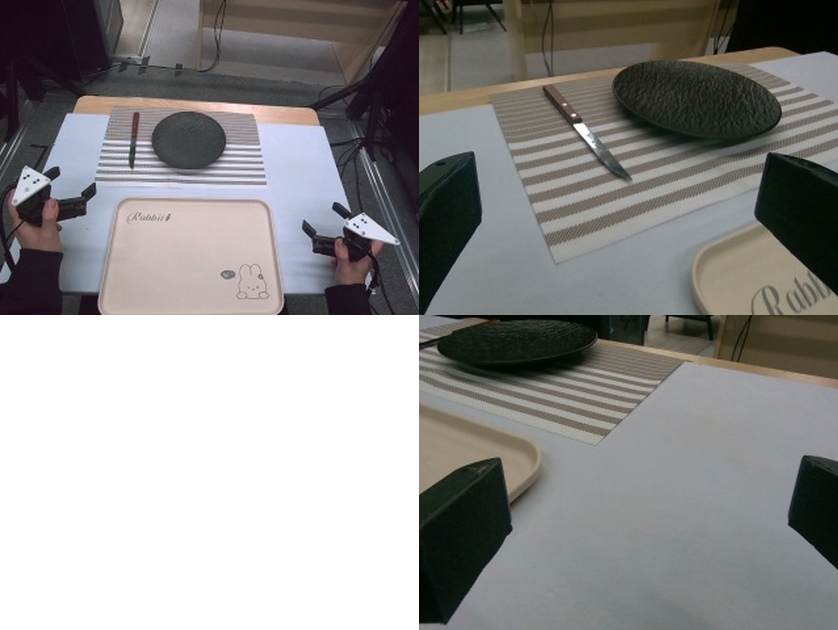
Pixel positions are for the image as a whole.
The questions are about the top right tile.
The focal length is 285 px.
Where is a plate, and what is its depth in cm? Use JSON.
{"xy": [696, 97], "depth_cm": 38.4}
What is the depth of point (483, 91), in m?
0.446
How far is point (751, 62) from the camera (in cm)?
56.2
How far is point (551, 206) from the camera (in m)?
0.241
